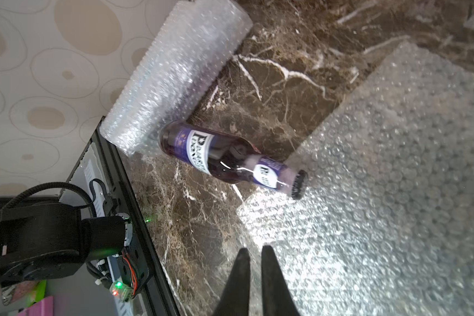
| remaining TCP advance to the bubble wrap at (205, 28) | 22.5cm |
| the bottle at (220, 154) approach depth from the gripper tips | 10.6cm |
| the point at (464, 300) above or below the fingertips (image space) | below |
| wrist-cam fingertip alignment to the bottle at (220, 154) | left: 3.7cm, then up: 0.1cm |
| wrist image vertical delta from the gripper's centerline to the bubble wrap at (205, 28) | up: 11.5cm |
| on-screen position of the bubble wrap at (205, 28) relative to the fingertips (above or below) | above |
